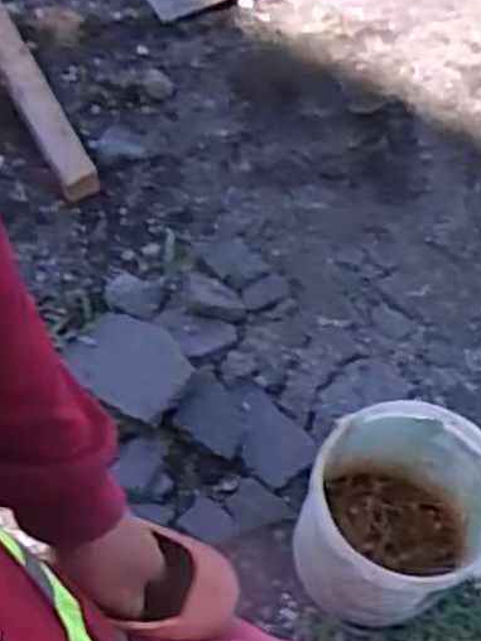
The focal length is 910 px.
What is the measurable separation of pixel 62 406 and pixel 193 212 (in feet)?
2.465

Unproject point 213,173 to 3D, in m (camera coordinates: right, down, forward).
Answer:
(-0.035, -0.186, 1.246)

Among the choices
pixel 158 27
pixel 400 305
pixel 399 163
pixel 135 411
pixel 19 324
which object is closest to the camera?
pixel 19 324

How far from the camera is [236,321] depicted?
110.5 centimetres

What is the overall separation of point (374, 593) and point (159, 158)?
2.237 feet

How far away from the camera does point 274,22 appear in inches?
56.76

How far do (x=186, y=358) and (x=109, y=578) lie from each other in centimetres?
53.4

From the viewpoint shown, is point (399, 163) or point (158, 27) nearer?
point (399, 163)

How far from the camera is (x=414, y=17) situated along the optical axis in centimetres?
142.2

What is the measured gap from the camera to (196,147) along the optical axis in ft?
4.148

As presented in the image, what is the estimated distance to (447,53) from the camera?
138.4 centimetres

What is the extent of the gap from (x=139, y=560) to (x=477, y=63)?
103.7 centimetres

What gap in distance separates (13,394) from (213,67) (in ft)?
3.195

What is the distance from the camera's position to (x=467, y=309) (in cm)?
112.8

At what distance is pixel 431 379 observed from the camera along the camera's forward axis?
106.7cm

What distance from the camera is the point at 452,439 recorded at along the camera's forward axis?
2.729ft

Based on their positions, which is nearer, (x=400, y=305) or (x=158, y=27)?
(x=400, y=305)

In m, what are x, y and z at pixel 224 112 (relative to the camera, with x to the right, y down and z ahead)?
(-0.022, -0.272, 1.300)

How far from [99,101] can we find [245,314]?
0.432 metres

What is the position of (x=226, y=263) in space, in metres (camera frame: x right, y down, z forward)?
(-0.017, -0.066, 1.153)

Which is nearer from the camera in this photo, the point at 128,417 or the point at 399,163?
the point at 128,417

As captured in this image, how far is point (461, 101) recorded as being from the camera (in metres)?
1.337

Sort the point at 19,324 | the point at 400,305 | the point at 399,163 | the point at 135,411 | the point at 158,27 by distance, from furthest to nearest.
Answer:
the point at 158,27, the point at 399,163, the point at 400,305, the point at 135,411, the point at 19,324
